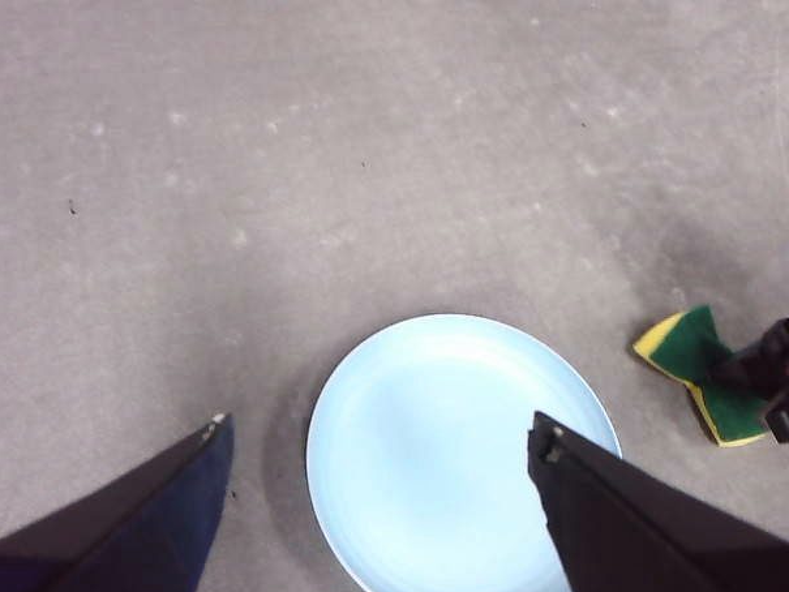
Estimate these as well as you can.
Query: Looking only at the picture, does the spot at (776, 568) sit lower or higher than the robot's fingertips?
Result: lower
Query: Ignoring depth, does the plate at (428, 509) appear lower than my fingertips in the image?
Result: yes
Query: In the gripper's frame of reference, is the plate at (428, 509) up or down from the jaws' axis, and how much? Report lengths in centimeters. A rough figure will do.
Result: down 17
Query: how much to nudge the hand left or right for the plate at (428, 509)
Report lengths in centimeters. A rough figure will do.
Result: right 3
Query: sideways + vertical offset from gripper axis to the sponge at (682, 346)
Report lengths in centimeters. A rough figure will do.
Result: right 22 and down 10
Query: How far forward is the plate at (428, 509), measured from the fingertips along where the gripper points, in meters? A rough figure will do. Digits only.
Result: 0.19
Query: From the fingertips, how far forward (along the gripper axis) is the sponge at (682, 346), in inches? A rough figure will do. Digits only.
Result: 11
